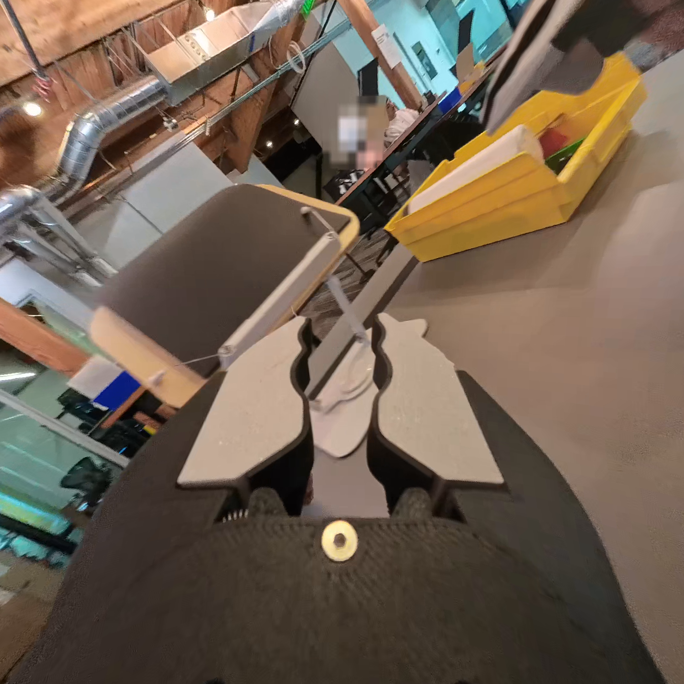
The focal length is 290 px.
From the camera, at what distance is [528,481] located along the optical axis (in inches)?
2.43

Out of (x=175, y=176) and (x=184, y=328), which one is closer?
(x=184, y=328)

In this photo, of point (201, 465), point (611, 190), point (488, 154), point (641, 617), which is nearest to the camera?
point (201, 465)

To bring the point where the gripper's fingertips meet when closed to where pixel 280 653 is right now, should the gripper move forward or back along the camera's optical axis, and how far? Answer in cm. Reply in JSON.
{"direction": "back", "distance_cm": 10.5}

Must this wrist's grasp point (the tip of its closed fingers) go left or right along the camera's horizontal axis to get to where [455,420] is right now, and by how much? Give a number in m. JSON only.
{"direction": "right", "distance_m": 0.030}

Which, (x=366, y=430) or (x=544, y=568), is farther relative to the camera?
(x=366, y=430)

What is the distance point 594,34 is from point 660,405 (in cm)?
24.0

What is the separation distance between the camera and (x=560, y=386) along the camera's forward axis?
0.701ft

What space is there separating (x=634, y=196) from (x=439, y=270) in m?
0.246

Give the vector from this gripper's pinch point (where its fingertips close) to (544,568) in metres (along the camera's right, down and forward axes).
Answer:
(0.034, 0.049, -0.094)

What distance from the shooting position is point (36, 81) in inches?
81.07

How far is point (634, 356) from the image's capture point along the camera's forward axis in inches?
7.54

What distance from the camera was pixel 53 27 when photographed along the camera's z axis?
84.33 inches

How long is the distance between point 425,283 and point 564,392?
324 millimetres

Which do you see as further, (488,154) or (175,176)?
(175,176)

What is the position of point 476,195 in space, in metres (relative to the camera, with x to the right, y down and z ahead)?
(0.174, -0.190, 0.371)

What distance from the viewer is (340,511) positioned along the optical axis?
28.4cm

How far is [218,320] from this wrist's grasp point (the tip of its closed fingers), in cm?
23.8

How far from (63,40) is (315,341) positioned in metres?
3.022

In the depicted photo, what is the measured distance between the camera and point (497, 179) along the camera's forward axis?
0.338 m

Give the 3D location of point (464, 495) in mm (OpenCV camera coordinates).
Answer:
(25, 32, 60)

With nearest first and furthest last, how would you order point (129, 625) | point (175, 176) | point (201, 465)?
point (129, 625), point (201, 465), point (175, 176)

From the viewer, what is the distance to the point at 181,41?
2725mm

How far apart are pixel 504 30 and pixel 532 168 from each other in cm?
640.4

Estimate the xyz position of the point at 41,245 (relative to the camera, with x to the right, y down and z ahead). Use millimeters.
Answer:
(-2827, -907, 2700)

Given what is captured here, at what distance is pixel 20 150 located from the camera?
9.522 ft

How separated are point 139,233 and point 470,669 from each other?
16.522 feet
